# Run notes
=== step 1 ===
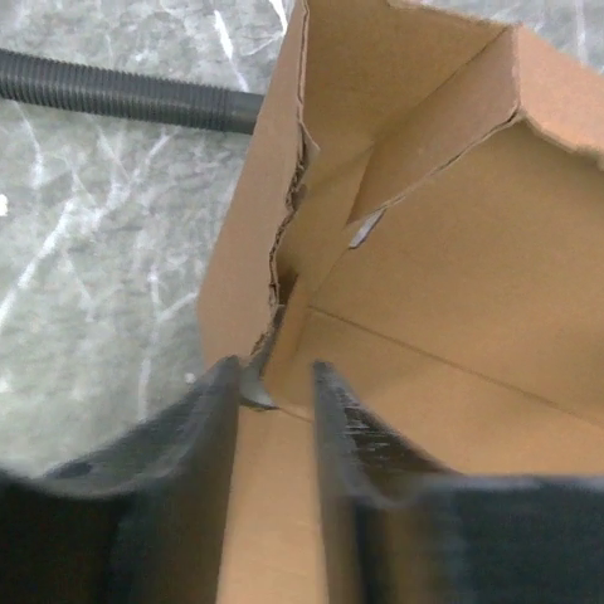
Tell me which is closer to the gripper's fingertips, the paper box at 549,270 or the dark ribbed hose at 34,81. paper box
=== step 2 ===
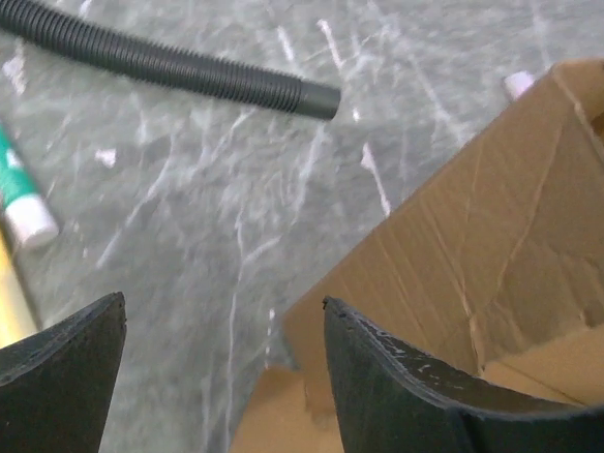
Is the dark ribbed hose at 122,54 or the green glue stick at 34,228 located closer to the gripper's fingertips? green glue stick
